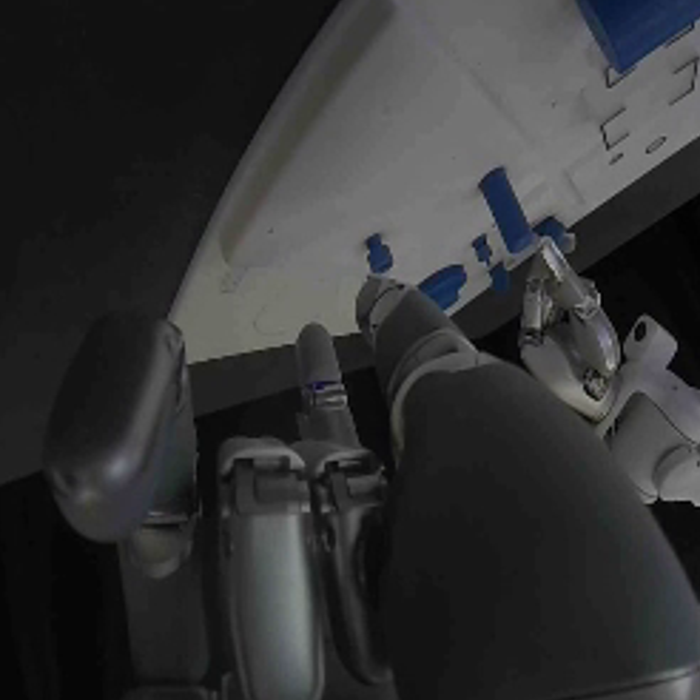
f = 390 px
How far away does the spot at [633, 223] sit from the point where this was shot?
516 millimetres

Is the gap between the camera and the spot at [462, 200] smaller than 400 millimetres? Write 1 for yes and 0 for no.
1

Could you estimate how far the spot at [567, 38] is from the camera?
134 millimetres

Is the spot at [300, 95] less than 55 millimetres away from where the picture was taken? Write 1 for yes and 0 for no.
0

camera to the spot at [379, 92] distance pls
118 millimetres

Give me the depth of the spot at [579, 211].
345 millimetres

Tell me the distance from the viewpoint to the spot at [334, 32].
108 millimetres

